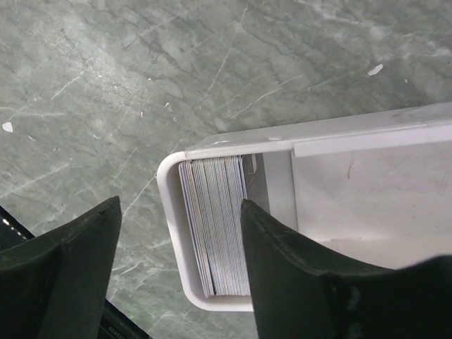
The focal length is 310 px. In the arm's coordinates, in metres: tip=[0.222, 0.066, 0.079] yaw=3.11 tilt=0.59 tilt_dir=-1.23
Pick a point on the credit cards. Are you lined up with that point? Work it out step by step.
Credit cards: pixel (216, 226)
Going straight down, the gripper lands at: (186, 195)
Error right in the picture ≈ 0.017 m
Error up in the picture ≈ -0.017 m
Picture right, in the arm's axes = (cos(yaw), sin(yaw)) = (cos(3.11), sin(3.11)) = (-1.000, 0.032)
Picture up, in the arm's axes = (-sin(yaw), cos(yaw)) = (-0.032, -1.000)
Move = error right × picture right + error up × picture up = 0.017 × (-1.000, 0.032) + (-0.017) × (-0.032, -1.000) = (-0.016, 0.018) m
Target = tip + move = (0.222, 0.066) + (-0.016, 0.018) = (0.206, 0.084) m
Distance to move = √((-0.016)² + 0.018²) = 0.024 m
Lined up (within 0.02 m)? 0.024 ≥ 0.02, so no
